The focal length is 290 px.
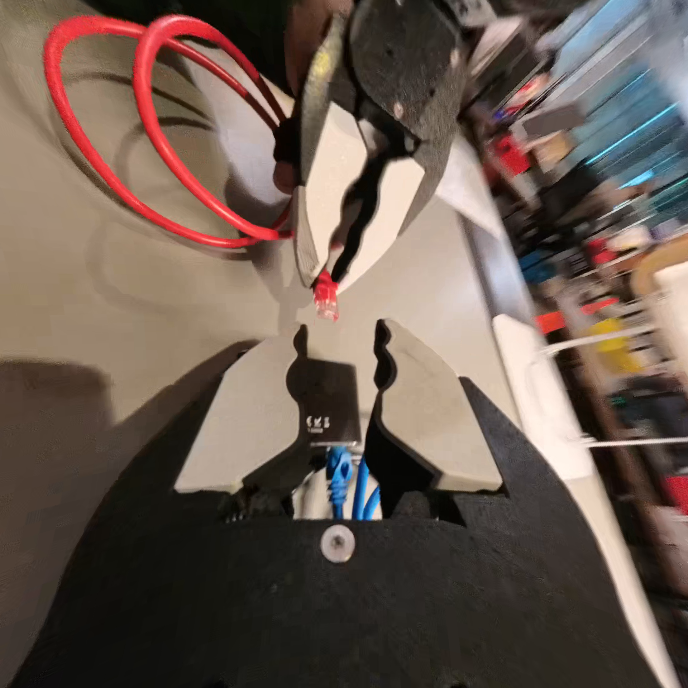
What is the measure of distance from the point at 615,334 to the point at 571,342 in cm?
5.2

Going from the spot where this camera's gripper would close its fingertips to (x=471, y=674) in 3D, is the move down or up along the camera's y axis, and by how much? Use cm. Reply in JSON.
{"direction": "down", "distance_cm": 5.1}

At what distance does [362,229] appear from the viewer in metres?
0.17

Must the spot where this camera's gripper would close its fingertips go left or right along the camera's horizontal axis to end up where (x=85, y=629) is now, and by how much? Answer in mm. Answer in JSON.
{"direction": "left", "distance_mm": 38}

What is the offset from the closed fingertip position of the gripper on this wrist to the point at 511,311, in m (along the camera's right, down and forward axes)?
(0.281, -0.045, 0.337)

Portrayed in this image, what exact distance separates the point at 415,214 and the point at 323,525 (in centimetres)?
18.0

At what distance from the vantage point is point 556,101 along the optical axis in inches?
196.72

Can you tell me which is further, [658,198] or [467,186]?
[658,198]

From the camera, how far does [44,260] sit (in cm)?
13.4

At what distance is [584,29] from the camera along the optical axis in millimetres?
4519

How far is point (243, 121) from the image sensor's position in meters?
0.25

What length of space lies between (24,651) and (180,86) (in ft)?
1.07

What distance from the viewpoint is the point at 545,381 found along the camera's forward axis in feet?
1.41

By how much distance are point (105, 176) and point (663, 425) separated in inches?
80.44

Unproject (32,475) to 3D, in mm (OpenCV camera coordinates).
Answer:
(-118, 50, 110)

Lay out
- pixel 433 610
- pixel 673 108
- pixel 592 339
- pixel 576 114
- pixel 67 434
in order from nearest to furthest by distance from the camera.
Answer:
pixel 433 610, pixel 67 434, pixel 592 339, pixel 576 114, pixel 673 108

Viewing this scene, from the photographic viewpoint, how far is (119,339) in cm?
14.1

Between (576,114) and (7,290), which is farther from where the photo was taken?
(576,114)

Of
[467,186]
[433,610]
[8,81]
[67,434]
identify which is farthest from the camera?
[467,186]

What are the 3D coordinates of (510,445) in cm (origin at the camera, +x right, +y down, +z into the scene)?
(4.1, 2.5, 7.1)

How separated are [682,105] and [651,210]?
1.50m

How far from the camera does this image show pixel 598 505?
15.85 inches

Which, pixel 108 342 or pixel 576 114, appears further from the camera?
pixel 576 114

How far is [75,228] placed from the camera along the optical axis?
0.480ft

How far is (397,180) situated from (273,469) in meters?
0.17

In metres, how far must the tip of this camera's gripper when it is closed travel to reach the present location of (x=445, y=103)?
0.14

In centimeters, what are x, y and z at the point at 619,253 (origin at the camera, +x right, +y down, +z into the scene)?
(446.2, -145.8, 467.1)
